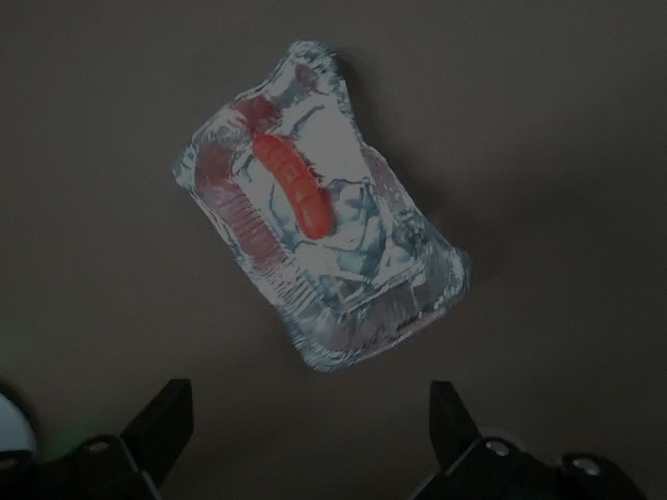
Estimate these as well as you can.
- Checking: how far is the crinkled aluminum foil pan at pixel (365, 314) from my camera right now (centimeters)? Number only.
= 35.0
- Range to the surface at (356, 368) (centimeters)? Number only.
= 39.4
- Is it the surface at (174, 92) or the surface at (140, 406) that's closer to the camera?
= surface at (174, 92)
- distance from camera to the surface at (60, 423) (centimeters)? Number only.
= 48.8
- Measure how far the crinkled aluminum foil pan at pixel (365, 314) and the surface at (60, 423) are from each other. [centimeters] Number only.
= 41.5
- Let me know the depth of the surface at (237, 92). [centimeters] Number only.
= 34.2
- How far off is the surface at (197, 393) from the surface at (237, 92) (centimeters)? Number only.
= 31.1
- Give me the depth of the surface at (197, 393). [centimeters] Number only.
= 43.7
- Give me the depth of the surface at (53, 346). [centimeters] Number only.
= 45.6
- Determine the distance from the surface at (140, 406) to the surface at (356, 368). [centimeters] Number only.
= 26.0
